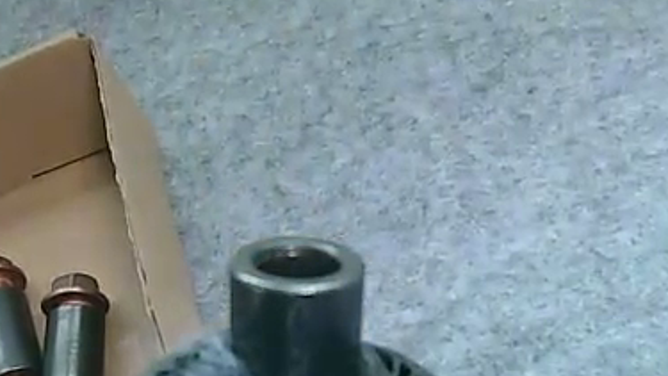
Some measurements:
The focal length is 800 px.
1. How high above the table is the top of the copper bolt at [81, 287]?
2.0 centimetres
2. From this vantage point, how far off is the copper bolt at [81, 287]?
25.5 centimetres
